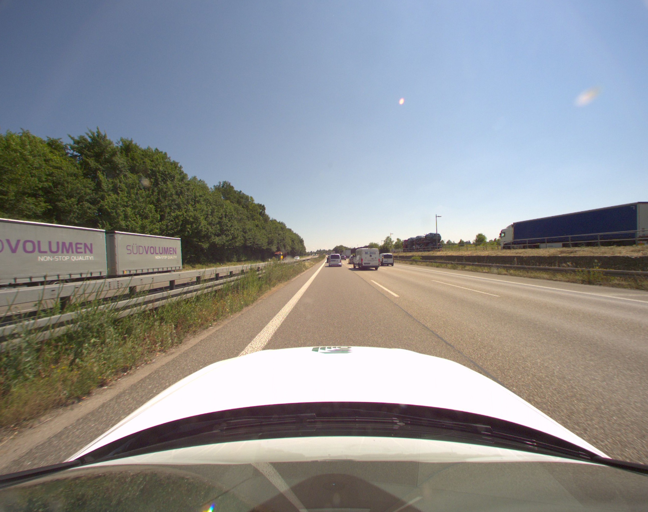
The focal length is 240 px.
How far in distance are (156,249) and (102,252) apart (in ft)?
17.2

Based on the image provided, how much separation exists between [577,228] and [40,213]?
175ft

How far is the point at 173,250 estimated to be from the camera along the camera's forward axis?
24.7m

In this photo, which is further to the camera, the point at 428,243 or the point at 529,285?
the point at 428,243

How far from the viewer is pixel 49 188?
2494 cm

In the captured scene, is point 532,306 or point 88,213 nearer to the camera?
point 532,306

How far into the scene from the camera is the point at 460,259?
30947 millimetres

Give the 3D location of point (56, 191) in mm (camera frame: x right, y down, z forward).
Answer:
(-28057, -6380, 24979)

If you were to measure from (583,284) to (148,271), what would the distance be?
97.5 ft

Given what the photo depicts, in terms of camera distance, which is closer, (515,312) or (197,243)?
(515,312)

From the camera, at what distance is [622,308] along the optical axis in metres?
6.83

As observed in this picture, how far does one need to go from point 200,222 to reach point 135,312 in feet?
138

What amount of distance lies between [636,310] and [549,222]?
93.5 ft

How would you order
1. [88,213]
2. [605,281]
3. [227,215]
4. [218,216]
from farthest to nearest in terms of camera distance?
1. [227,215]
2. [218,216]
3. [88,213]
4. [605,281]

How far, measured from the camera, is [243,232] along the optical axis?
6884 centimetres

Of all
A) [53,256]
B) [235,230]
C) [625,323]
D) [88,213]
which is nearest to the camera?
[625,323]

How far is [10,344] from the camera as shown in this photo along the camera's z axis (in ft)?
8.33

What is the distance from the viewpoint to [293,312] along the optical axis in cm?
674

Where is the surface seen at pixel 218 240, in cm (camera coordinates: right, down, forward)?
(-2306, -288, 5095)

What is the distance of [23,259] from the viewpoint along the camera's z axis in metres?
12.4

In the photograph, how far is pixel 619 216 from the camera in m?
21.5

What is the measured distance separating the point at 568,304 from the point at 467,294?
2767 millimetres

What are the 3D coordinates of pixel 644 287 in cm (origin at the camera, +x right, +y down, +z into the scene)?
(1336, 138, 1027)
